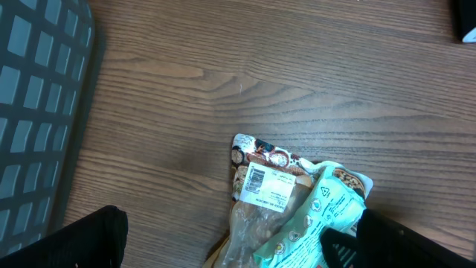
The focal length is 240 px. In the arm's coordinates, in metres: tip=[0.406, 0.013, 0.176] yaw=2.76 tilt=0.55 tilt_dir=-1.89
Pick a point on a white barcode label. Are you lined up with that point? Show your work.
White barcode label: at (268, 183)
Where the gripper would land: (244, 181)
Offset right in the image ≈ 0.024 m
Offset up in the image ≈ -0.001 m
Image right, in the arm's axes = (cos(yaw), sin(yaw)) = (cos(2.76), sin(2.76)) = (-0.928, 0.372)
Image up, in the arm's axes = (-sin(yaw), cos(yaw)) = (-0.372, -0.928)
Move = offset right × image right + offset up × image up = 0.024 × (-0.928, 0.372) + (-0.001) × (-0.372, -0.928) = (-0.022, 0.010) m
Goal = tip + move = (0.406, 0.013) + (-0.022, 0.010) = (0.384, 0.023) m
Distance to move = √((-0.022)² + 0.010²) = 0.024 m
Lined up (within 0.02 m)? 0.024 ≥ 0.02, so no
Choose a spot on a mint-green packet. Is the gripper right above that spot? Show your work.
Mint-green packet: at (331, 209)
Where the gripper would land: (244, 181)
Offset right in the image ≈ 0.083 m
Offset up in the image ≈ -0.025 m
Image right, in the arm's axes = (cos(yaw), sin(yaw)) = (cos(2.76), sin(2.76)) = (-0.928, 0.372)
Image up, in the arm's axes = (-sin(yaw), cos(yaw)) = (-0.372, -0.928)
Move = offset right × image right + offset up × image up = 0.083 × (-0.928, 0.372) + (-0.025) × (-0.372, -0.928) = (-0.068, 0.054) m
Goal = tip + move = (0.406, 0.013) + (-0.068, 0.054) = (0.338, 0.067) m
Distance to move = √((-0.068)² + 0.054²) = 0.087 m
Lined up (within 0.02 m)? 0.087 ≥ 0.02, so no
